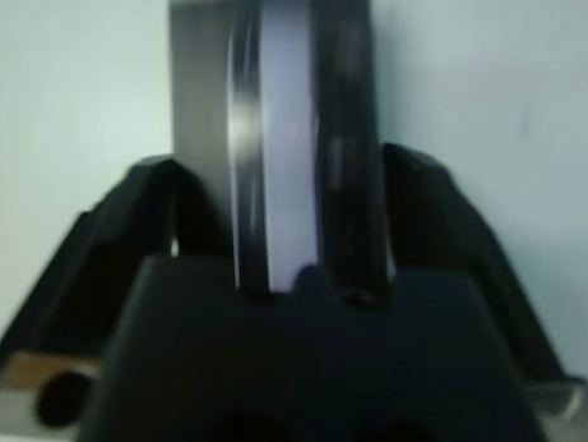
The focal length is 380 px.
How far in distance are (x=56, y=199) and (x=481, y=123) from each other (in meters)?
0.126

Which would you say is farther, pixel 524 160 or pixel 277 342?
pixel 524 160

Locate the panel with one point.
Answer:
(279,132)

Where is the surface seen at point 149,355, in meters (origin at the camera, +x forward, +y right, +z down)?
(0.047, -0.018, 0.016)

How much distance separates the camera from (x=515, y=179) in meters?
0.100

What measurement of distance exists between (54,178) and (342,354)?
109mm

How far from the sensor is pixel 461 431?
4.4 centimetres

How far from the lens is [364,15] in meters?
0.085

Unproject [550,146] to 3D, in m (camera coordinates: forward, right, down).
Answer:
(0.099, 0.067, -0.020)

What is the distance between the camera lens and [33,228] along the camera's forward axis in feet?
0.382

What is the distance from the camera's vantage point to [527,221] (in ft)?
0.330

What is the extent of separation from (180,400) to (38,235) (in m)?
0.101

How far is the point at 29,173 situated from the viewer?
11.6cm

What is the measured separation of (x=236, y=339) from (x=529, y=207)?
8.8 centimetres

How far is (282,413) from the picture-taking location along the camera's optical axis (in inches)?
1.70

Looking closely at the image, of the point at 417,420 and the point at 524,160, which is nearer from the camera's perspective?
the point at 417,420

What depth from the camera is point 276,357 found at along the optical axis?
0.157 ft
